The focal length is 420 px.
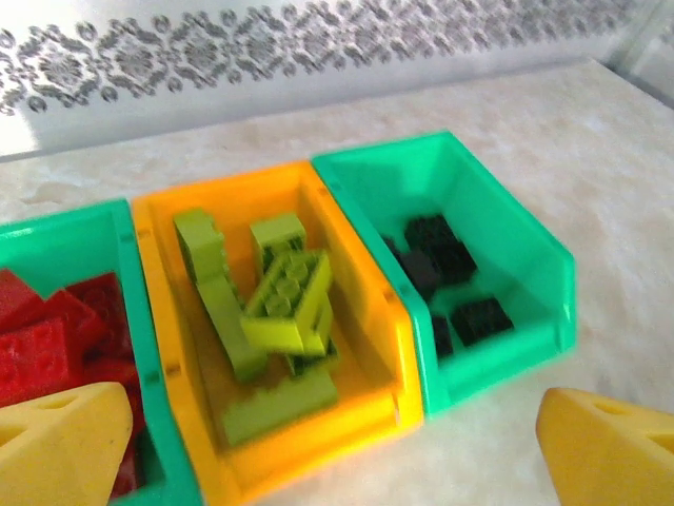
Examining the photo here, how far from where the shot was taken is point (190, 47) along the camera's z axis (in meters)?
0.383

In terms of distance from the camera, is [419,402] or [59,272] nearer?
[419,402]

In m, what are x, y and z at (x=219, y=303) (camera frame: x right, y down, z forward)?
(-0.070, 0.030, 0.263)

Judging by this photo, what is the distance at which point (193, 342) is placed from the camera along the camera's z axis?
0.861 feet

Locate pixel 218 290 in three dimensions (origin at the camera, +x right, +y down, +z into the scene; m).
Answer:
(-0.072, 0.022, 0.270)

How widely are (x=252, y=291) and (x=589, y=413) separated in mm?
254

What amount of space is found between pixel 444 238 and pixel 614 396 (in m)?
0.161

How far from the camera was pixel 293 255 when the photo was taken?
0.257 metres

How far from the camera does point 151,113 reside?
41.1cm

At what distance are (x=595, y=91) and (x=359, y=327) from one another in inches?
21.02

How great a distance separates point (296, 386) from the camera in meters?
0.232

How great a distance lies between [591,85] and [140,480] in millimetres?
684

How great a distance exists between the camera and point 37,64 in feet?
1.122

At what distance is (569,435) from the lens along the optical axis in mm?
84

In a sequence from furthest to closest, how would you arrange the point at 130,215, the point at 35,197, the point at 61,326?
the point at 35,197 > the point at 130,215 > the point at 61,326

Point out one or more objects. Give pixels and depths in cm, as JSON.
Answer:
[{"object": "orange-yellow bin", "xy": [158, 221], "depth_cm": 25.9}, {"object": "red bricks", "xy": [42, 337], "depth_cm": 20.4}, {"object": "lime bricks", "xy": [279, 306], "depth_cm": 22.8}]

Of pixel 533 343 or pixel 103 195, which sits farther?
pixel 103 195

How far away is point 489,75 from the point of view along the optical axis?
0.568 metres
